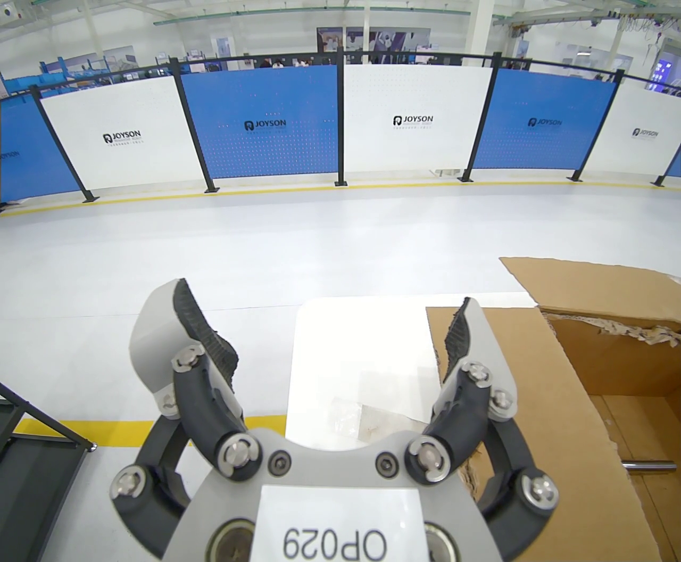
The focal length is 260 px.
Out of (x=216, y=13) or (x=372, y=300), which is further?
(x=216, y=13)

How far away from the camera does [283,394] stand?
1039mm

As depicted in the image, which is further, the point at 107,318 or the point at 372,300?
the point at 107,318

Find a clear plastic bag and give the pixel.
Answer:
(367, 421)

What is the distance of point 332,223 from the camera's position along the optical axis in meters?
2.109

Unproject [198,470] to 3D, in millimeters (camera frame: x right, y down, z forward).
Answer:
(-456, 629, 841)

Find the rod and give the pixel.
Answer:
[649,465]

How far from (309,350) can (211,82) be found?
280.8 centimetres

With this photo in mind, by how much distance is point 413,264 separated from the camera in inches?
65.84

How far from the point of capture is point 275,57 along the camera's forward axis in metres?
2.143

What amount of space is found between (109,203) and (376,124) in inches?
112.38

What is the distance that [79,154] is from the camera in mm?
2400

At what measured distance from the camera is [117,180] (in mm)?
2605

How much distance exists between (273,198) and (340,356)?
7.934 ft

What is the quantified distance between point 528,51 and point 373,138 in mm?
5191

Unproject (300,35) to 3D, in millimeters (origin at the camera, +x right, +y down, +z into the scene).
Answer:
(-584, -4833, 4591)

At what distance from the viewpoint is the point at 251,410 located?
99.5 cm

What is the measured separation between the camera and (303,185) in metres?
2.780

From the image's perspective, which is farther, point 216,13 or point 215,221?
point 216,13
